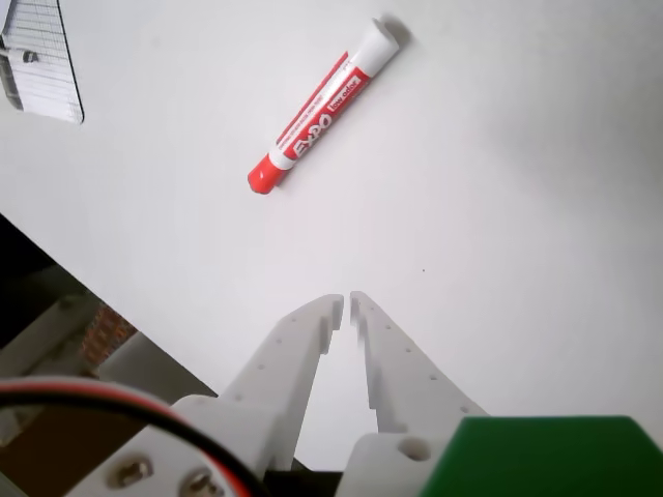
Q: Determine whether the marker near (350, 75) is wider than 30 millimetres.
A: No.
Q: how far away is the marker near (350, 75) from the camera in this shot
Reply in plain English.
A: Measured from the camera, the marker near (350, 75) is 159 millimetres away.
